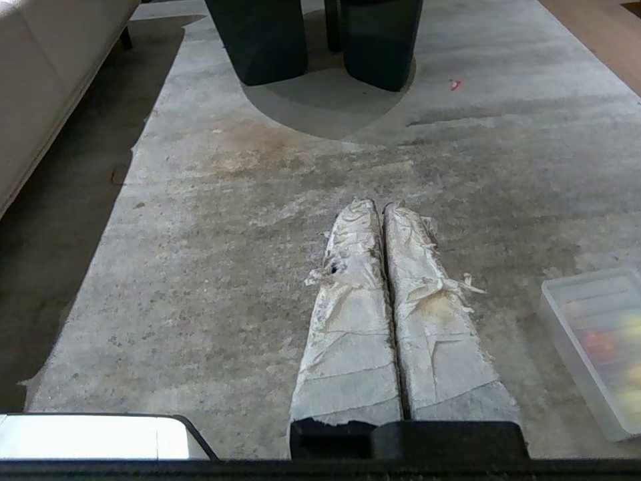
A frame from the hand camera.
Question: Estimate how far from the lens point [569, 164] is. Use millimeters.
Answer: Maybe 1044 mm.

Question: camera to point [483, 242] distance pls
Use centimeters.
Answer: Depth: 90.7 cm.

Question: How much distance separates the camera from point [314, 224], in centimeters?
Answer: 99.3 cm.

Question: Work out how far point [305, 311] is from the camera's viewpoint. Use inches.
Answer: Somewhere near 33.1 in.

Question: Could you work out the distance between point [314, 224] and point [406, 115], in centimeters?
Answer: I'd say 49.9 cm.

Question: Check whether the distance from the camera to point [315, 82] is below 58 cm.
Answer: No.

